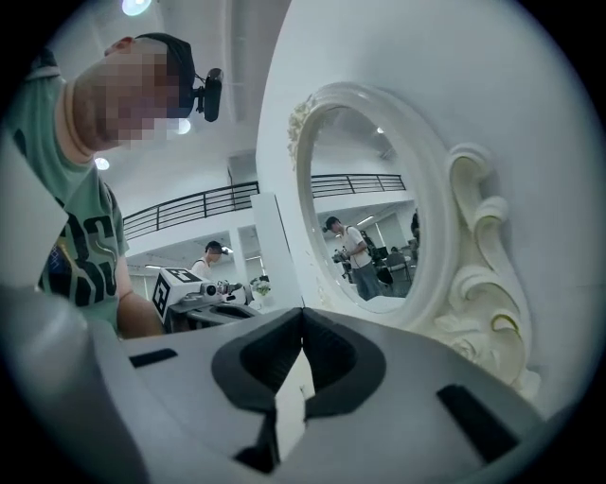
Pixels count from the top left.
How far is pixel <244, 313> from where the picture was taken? From the viewpoint of this photo, pixel <244, 313> is 0.18 m away.
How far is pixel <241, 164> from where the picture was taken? From the viewpoint of this photo, pixel <241, 164> is 3.84 m away.
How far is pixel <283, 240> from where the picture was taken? From the viewpoint of this photo, pixel <283, 240> is 1.33 m away.
